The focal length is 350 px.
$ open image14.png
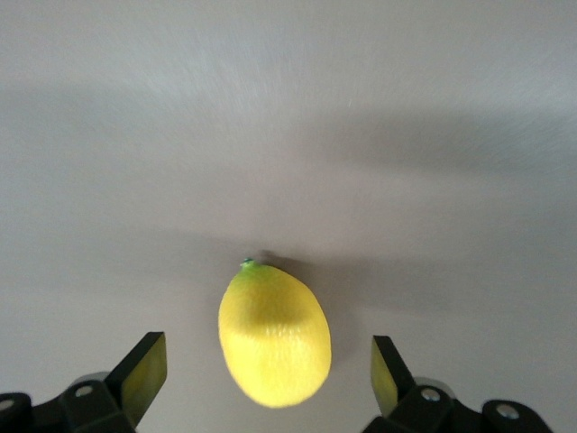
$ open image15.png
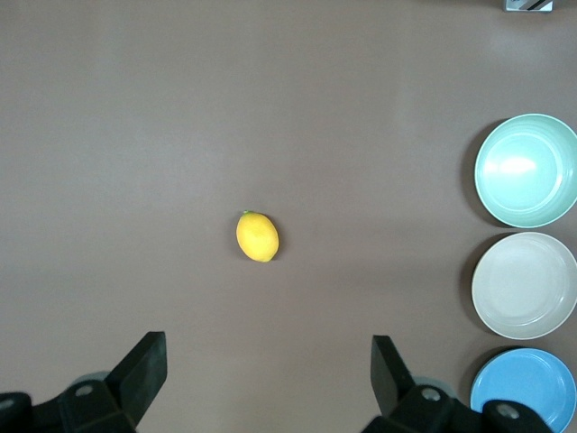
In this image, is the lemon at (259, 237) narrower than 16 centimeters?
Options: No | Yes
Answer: Yes
